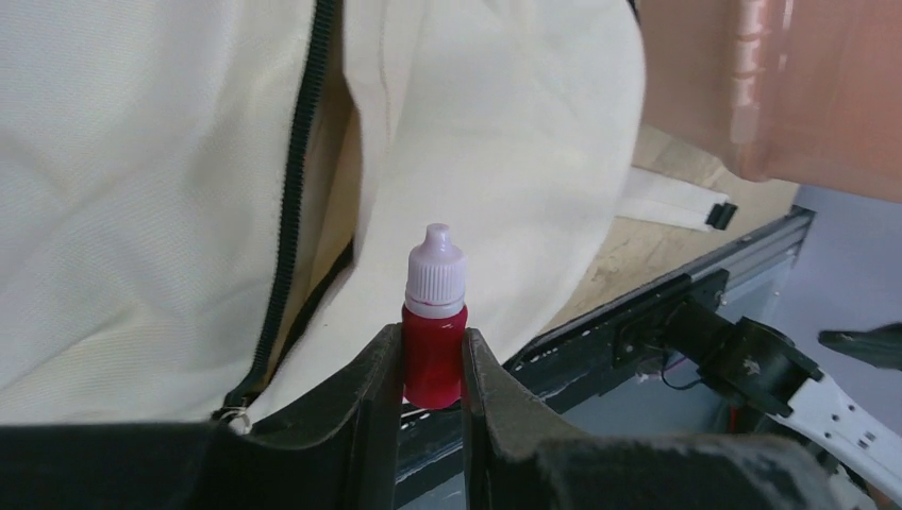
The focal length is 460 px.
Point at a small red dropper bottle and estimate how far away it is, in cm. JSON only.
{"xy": [433, 356], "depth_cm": 12.8}
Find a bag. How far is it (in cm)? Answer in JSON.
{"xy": [161, 159], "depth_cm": 10.7}
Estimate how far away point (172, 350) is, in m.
0.13
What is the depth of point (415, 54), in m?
0.17
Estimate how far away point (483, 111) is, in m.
0.21
